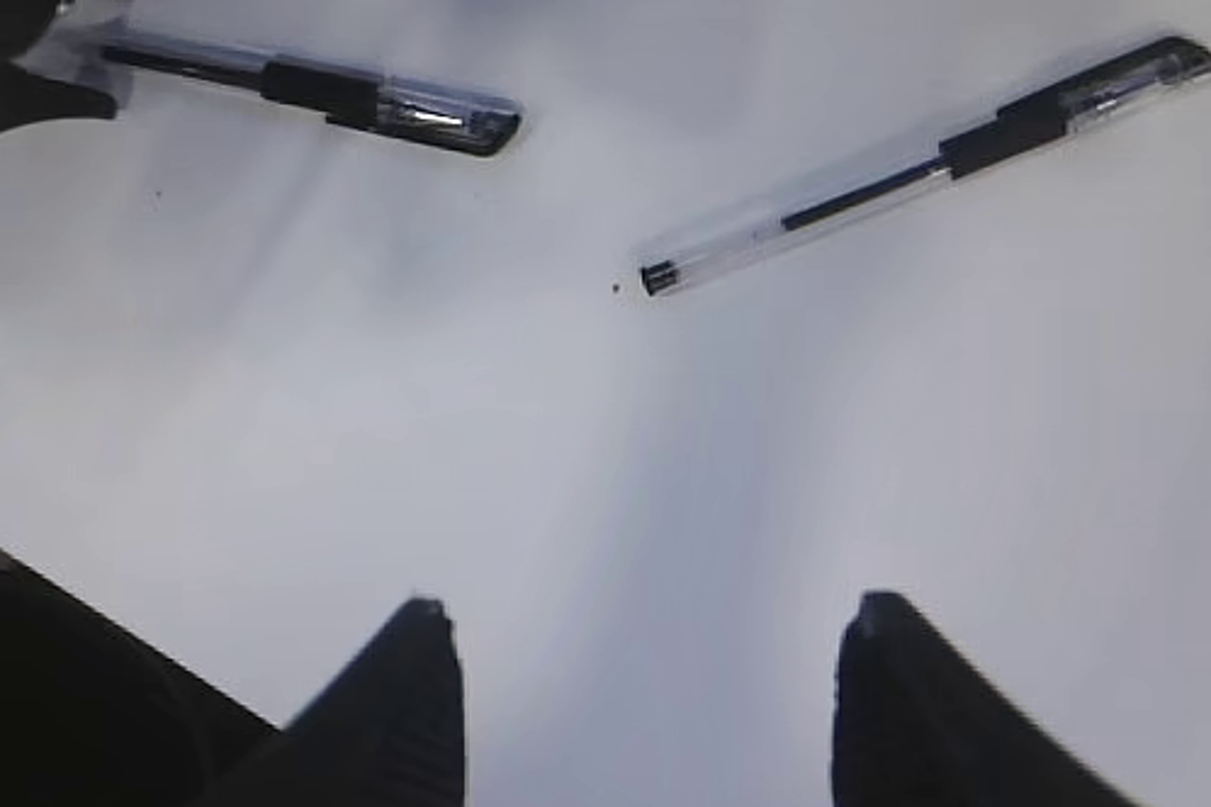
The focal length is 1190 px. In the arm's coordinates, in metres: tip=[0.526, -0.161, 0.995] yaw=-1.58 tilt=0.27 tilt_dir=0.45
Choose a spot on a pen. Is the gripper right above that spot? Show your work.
Pen: pixel (1117, 86)
Where the gripper would land: (722, 339)
Offset right in the image ≈ 0.097 m
Offset up in the image ≈ 0.064 m
Image right, in the arm's axes = (cos(yaw), sin(yaw)) = (cos(-1.58), sin(-1.58)) = (-0.009, -1.000)
Image up, in the arm's axes = (-sin(yaw), cos(yaw)) = (1.000, -0.009)
Move = offset right × image right + offset up × image up = 0.097 × (-0.009, -1.000) + 0.064 × (1.000, -0.009) = (0.063, -0.098) m
Target = tip + move = (0.526, -0.161) + (0.063, -0.098) = (0.589, -0.259) m
Distance to move = √(0.063² + (-0.098)²) = 0.117 m
Lined up (within 0.02 m)? 0.117 ≥ 0.02, so no
